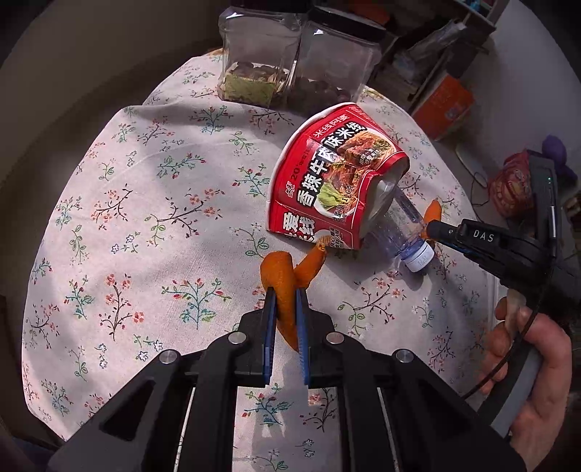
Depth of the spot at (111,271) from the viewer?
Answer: approx. 0.156 metres
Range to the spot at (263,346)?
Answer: approx. 0.073 metres
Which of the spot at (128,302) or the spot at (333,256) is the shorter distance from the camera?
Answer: the spot at (128,302)
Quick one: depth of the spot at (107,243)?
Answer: approx. 0.164 metres
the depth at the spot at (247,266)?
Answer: approx. 0.190 metres
